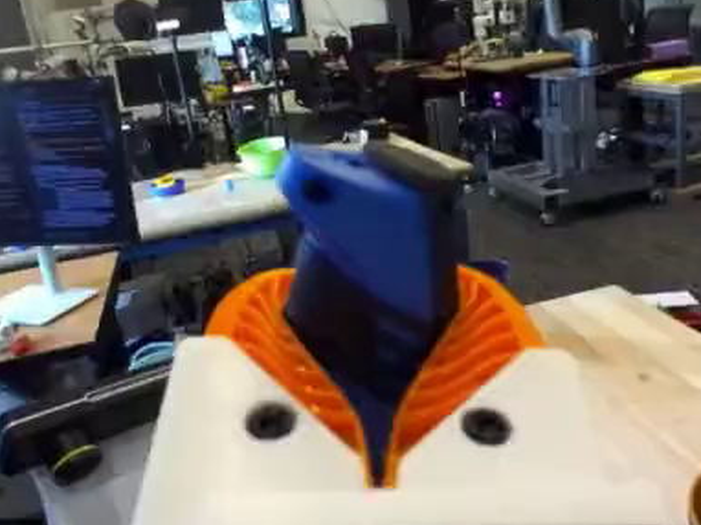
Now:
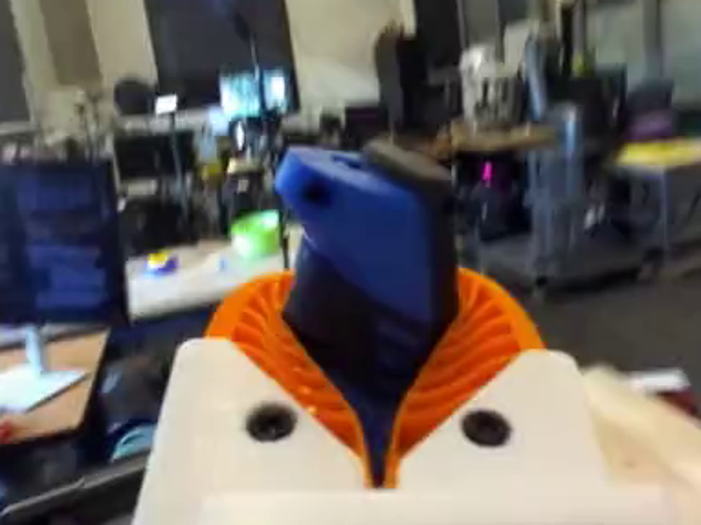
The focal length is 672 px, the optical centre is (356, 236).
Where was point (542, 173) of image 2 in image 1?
[554, 97]
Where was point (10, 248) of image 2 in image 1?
[14, 170]
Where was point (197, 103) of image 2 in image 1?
[199, 24]
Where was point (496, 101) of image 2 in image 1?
[508, 23]
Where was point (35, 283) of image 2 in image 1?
[42, 204]
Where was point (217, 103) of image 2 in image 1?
[220, 25]
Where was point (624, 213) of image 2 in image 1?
[637, 133]
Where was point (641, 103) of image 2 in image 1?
[659, 22]
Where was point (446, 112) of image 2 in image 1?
[456, 34]
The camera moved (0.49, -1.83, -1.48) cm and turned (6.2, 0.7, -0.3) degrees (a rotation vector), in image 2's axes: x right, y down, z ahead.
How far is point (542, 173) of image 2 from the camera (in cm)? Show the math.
Same point in image 1: (554, 97)
Lens distortion: small
With the camera's turn undone = (554, 97) rotated by (-6.2, -0.7, 0.3) degrees = (543, 173)
Shift in x = 543 - 542 = 1 px, too small to triangulate
Depth by eye ~ 422.6 cm
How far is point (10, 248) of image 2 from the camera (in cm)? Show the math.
Same point in image 1: (14, 170)
Lens distortion: small
With the camera's turn undone = (14, 170) rotated by (-6.2, -0.7, 0.3) degrees = (5, 241)
Shift in y = 241 - 248 = -7 px, too small to triangulate
Depth by eye ~ 123.4 cm
